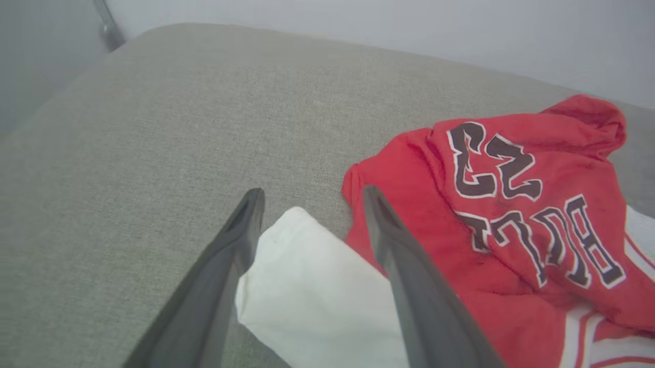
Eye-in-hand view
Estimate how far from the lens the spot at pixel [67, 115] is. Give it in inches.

9.7 inches

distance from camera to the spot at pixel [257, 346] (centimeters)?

15.1 centimeters

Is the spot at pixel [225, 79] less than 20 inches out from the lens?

Yep

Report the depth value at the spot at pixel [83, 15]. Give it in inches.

20.8 inches

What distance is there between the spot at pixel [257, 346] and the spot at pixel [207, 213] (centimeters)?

9.8 centimeters

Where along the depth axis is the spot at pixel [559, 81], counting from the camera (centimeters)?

55.7 centimeters

